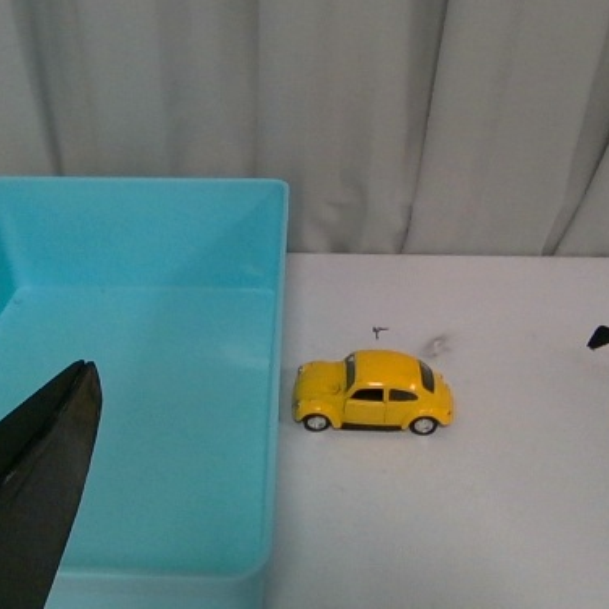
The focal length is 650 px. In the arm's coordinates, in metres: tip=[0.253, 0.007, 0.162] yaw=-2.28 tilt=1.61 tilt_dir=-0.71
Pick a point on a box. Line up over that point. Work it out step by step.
Box: pixel (162, 439)
Where the gripper would land: below the image
Gap right in the image ≈ -0.084 m
Gap up in the image ≈ 0.224 m
Image right, in the arm's axes = (cos(yaw), sin(yaw)) = (cos(-2.28), sin(-2.28)) = (-0.651, -0.759)
Image up, in the arm's axes = (-sin(yaw), cos(yaw)) = (0.759, -0.651)
Move = gap right × image right + gap up × image up = -0.084 × (-0.651, -0.759) + 0.224 × (0.759, -0.651) = (0.225, -0.082) m
Target = tip + move = (0.253, 0.007) + (0.225, -0.082) = (0.478, -0.075) m
Length of the move = √(0.225² + (-0.082)²) = 0.239 m
Lined up before moving (within 0.02 m)? 0.239 ≥ 0.02, so no
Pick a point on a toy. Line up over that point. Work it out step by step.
Toy: pixel (371, 394)
Where the gripper would land: below the image
Gap right in the image ≈ 0.049 m
Gap up in the image ≈ 0.238 m
Image right, in the arm's axes = (cos(yaw), sin(yaw)) = (cos(-2.28), sin(-2.28)) = (-0.651, -0.759)
Image up, in the arm's axes = (-sin(yaw), cos(yaw)) = (0.759, -0.651)
Move = gap right × image right + gap up × image up = 0.049 × (-0.651, -0.759) + 0.238 × (0.759, -0.651) = (0.149, -0.192) m
Target = tip + move = (0.253, 0.007) + (0.149, -0.192) = (0.402, -0.185) m
Length of the move = √(0.149² + (-0.192)²) = 0.243 m
Lined up before moving (within 0.02 m)? 0.243 ≥ 0.02, so no
